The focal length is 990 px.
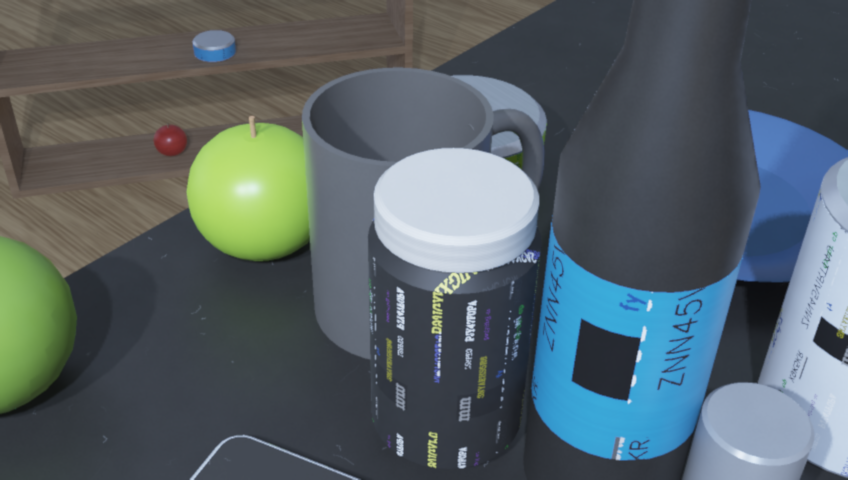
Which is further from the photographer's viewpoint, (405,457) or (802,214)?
(802,214)

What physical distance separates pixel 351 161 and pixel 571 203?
105mm

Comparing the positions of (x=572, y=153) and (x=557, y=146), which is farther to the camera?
(x=557, y=146)

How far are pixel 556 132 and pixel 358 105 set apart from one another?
0.605 feet

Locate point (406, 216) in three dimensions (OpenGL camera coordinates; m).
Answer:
(-0.006, 0.008, -0.320)

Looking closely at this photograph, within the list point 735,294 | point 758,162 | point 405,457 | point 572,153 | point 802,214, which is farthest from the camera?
point 758,162

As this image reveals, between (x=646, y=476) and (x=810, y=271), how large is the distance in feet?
0.31

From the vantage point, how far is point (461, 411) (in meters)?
0.36

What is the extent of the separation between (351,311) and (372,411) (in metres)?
0.05

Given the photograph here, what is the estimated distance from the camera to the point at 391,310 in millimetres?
338

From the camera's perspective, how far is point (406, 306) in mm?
331

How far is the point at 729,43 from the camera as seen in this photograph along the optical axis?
0.852 feet

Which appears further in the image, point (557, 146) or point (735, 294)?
point (557, 146)

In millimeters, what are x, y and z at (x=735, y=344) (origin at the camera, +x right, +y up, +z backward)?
(138, -46, -440)

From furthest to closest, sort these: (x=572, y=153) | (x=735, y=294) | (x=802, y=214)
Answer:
(x=802, y=214)
(x=735, y=294)
(x=572, y=153)

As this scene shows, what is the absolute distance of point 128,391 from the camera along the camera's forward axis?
0.41 metres

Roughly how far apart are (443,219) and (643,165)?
73 millimetres

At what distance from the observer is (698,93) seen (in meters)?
0.26

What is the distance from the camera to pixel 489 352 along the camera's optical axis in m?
0.34

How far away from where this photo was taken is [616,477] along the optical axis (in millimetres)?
342

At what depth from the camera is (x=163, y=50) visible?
2069mm

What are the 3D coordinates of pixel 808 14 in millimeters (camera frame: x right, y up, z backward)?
(276, 162, -712)

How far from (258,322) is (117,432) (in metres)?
0.08
